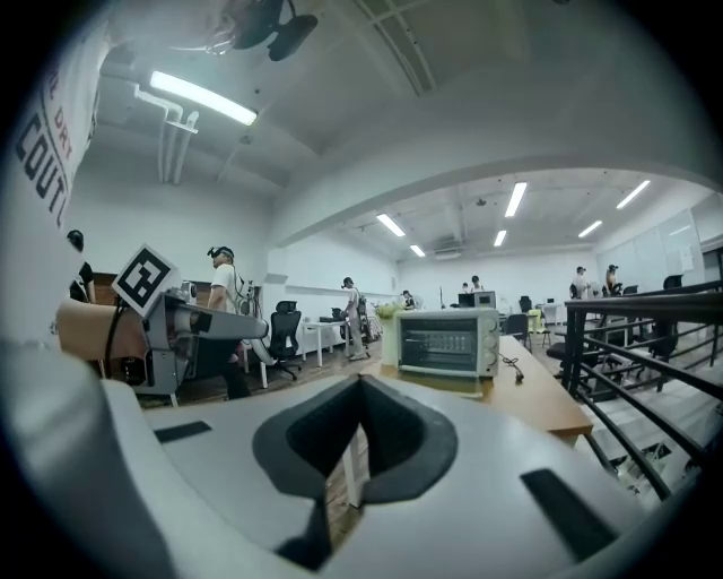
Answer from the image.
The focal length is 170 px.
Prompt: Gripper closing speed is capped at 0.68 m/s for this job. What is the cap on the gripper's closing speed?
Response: 0.68 m/s

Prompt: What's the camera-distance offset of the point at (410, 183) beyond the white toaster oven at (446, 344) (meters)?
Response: 0.68

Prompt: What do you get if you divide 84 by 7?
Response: Dividing 84 by 7 gives 12.

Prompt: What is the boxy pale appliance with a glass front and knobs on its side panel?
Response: It is a toaster oven.

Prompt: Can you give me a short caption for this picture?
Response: Gripper's view of a busy robotics workspace

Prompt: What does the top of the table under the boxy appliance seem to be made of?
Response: Wood, or a wood-look laminate

